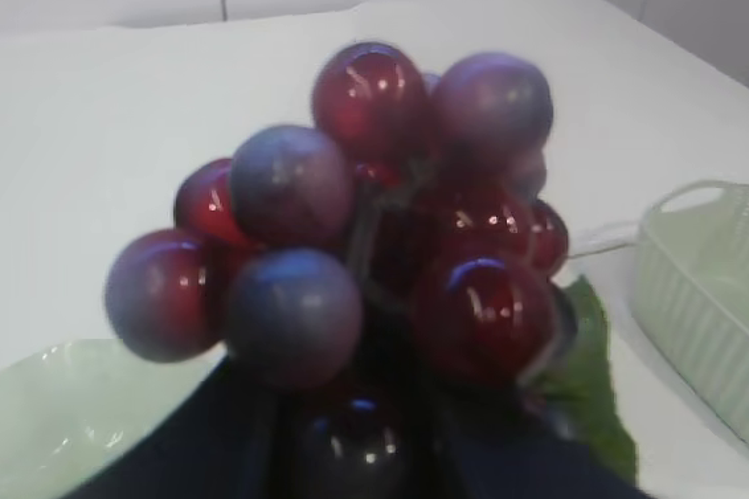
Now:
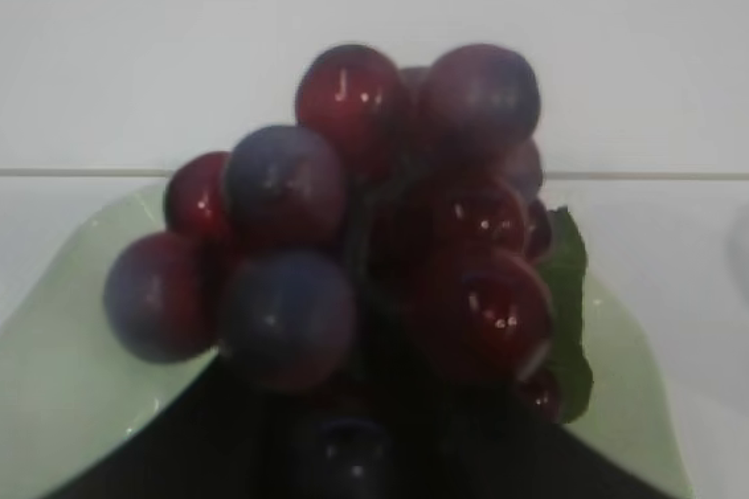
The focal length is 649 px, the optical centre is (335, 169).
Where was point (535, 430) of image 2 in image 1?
on the gripper
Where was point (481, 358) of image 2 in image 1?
on the gripper
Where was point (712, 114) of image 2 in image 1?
hidden
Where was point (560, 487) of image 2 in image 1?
on the gripper
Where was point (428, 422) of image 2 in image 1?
on the gripper
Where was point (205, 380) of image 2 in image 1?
on the gripper
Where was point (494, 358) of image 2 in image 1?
on the gripper
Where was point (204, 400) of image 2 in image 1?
on the gripper
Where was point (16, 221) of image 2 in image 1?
out of view
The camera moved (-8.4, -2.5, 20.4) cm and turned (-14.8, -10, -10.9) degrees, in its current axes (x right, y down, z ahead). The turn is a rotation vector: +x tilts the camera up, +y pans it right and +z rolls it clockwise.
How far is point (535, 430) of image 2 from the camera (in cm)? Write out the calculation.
In image 1: it moves with the camera, so can't triangulate
Depth ≈ 7.6 cm
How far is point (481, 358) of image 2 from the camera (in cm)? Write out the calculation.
In image 1: it moves with the camera, so can't triangulate
Depth ≈ 8.0 cm
